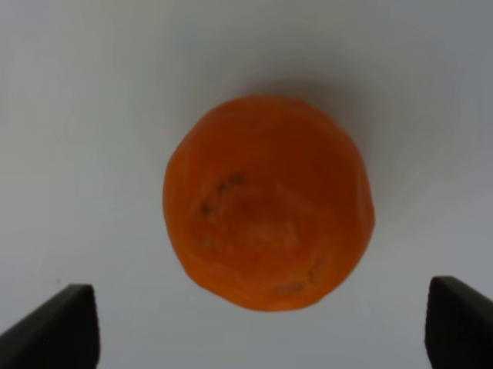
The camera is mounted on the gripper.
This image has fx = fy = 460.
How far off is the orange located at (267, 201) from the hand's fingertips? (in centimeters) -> About 3.1 centimeters.
